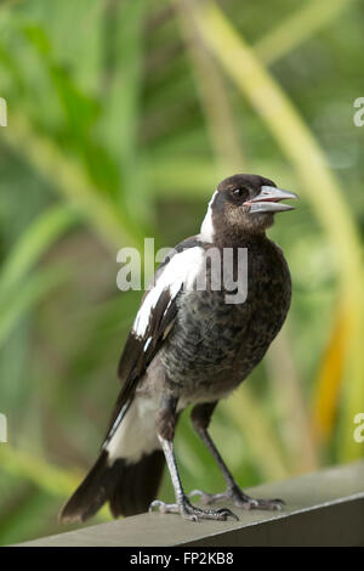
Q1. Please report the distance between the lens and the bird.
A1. 111.9 cm

